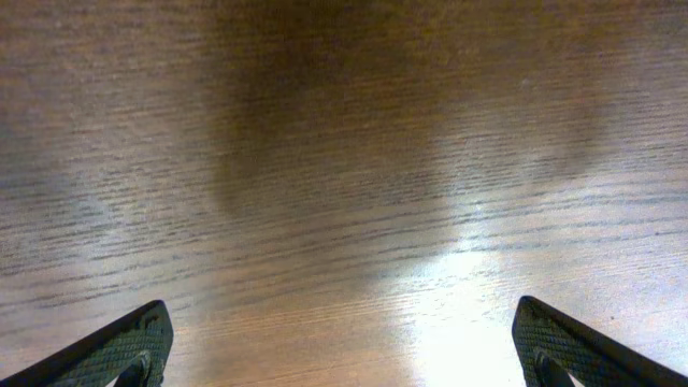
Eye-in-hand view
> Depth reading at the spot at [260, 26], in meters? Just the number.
0.080
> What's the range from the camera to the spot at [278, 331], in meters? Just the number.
0.151
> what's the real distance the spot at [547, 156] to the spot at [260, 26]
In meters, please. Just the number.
0.100
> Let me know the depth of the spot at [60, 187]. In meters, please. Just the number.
0.095
